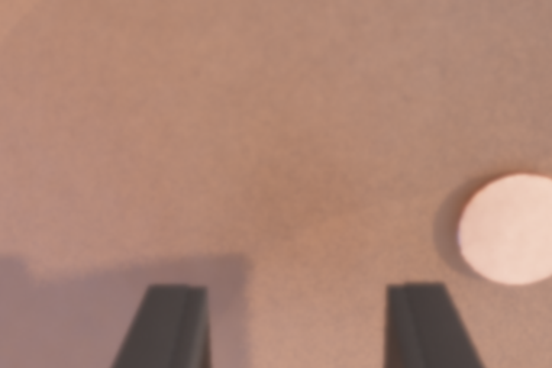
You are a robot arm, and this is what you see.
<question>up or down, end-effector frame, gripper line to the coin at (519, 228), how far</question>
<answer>1.3 cm up</answer>
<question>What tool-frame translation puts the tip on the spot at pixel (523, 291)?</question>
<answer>3.5 cm right, 0.1 cm up and 1.4 cm forward</answer>
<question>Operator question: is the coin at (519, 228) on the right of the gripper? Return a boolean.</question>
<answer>True</answer>
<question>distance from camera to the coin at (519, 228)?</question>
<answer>About 10.2 cm</answer>
